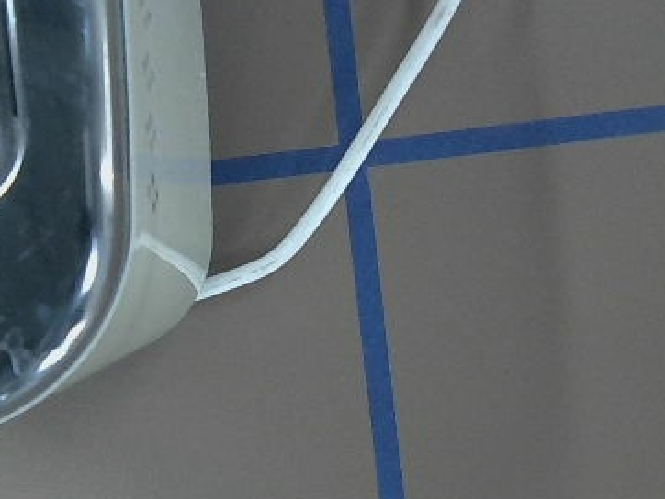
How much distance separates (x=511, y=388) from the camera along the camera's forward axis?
334 millimetres

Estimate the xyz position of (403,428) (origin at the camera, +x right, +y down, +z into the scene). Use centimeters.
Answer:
(2.8, 7.0, 33.2)

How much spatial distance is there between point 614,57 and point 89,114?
0.24 meters

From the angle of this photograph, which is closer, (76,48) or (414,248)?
(76,48)

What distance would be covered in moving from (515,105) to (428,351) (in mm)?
100

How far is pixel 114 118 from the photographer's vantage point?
0.509 ft

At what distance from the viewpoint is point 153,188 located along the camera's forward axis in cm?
18.5

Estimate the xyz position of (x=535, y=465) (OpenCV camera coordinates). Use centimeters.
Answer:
(7.9, 8.5, 33.4)

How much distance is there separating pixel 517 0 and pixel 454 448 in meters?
0.17

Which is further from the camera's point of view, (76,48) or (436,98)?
(436,98)

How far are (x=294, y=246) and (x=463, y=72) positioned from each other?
93mm

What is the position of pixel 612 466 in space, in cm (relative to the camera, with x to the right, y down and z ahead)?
(10.9, 8.5, 33.5)

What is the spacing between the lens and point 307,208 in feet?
1.09

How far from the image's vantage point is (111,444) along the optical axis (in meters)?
0.33

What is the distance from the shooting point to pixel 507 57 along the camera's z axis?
335mm

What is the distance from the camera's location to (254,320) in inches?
13.04

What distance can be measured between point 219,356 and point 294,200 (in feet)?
0.22

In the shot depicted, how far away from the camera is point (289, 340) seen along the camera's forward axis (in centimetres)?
33.1

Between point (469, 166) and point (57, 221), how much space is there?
8.34 inches

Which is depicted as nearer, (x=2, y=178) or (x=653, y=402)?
(x=2, y=178)

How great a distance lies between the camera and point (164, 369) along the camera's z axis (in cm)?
32.9
